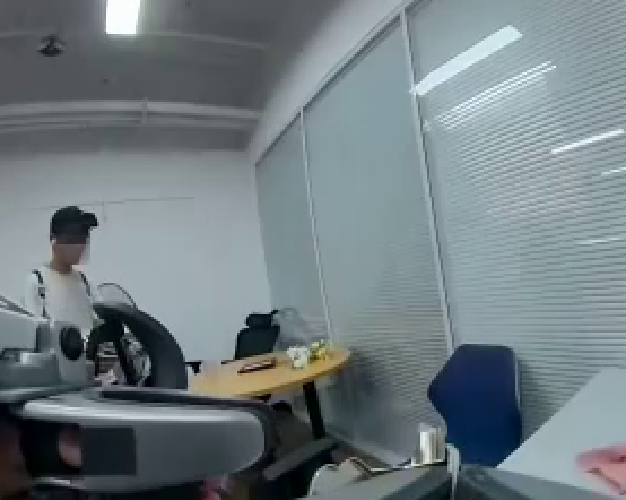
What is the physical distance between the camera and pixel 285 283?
115.02 inches

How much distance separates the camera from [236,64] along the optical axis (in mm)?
3430

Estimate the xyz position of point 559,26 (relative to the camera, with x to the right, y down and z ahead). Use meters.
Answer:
(0.697, -0.767, 0.822)

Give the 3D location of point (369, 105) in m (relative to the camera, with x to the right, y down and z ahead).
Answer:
(0.253, -0.753, 1.755)

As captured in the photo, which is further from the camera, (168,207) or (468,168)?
(168,207)

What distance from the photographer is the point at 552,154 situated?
874 millimetres

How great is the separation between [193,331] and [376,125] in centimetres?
229.5

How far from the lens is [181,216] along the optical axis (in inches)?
126.84

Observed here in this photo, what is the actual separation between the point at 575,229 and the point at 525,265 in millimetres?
216

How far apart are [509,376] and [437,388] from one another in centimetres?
34.8

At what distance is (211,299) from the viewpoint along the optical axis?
3.156 metres

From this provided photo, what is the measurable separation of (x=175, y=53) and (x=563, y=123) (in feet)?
10.971

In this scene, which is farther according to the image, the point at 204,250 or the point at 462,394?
the point at 204,250

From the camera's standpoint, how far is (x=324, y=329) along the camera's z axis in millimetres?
2388

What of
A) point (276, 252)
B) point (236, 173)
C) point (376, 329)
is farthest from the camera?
point (236, 173)

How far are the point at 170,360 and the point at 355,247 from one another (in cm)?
154.0

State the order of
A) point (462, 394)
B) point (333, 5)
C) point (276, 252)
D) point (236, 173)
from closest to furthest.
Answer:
point (462, 394), point (333, 5), point (276, 252), point (236, 173)

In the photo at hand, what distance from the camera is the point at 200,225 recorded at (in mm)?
3258

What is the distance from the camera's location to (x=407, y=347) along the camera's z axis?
1580 millimetres

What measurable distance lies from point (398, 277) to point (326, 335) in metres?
0.949

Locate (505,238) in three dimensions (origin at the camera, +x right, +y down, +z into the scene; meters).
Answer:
(0.641, -0.055, 1.046)

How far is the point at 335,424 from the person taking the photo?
245.8cm

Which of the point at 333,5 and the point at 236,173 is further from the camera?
the point at 236,173
